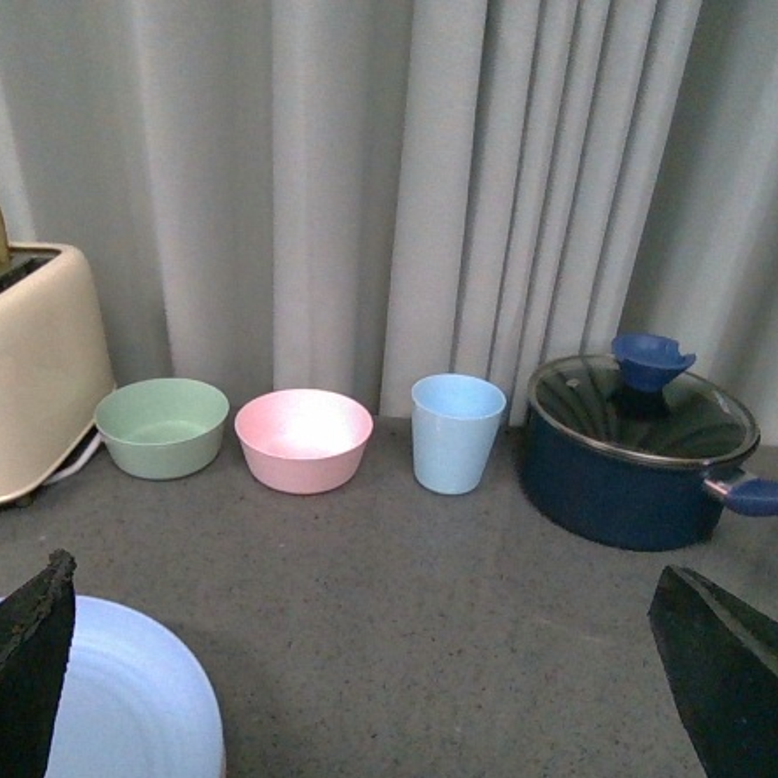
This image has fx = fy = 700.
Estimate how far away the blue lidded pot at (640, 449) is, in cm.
51.9
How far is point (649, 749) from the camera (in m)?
0.376
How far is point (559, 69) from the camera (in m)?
0.499
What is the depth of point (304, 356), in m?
0.660
